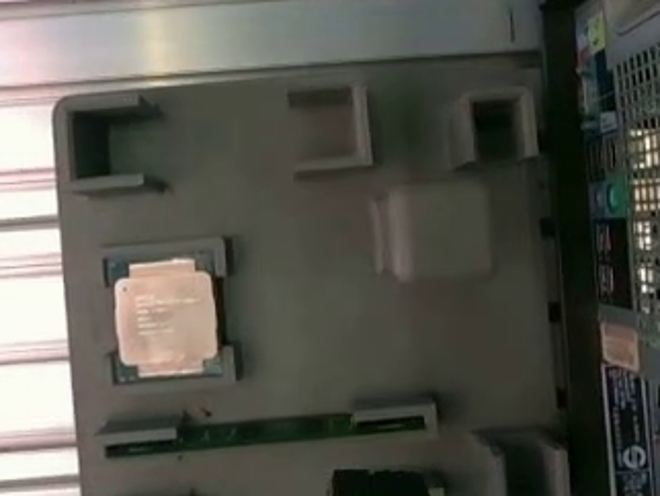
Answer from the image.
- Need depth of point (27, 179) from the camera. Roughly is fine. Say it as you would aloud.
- thirty-seven centimetres
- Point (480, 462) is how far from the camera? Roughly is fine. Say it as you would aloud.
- thirty-six centimetres
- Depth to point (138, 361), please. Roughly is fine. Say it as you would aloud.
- thirty-five centimetres
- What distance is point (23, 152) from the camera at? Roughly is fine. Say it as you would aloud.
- thirty-seven centimetres
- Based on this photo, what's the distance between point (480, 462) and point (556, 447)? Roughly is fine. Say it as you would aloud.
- four centimetres
